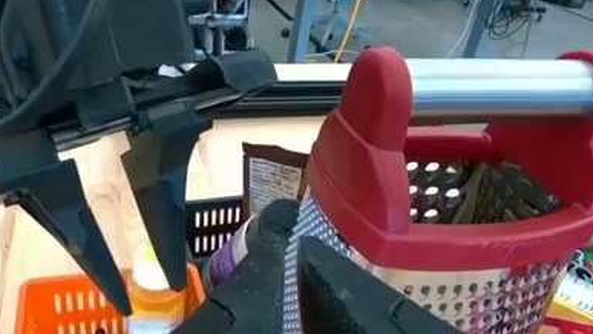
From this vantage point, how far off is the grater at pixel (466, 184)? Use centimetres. Roughly 27.9 centimetres.
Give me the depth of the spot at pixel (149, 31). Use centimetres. It's roughly 16.9 centimetres from the lens.
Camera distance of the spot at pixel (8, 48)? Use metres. It's 0.173 metres away.
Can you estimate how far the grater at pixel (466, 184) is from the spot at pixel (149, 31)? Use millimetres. Approximately 188 millimetres.
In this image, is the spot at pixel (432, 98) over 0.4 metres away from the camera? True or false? False.
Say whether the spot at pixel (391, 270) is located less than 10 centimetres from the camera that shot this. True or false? False.
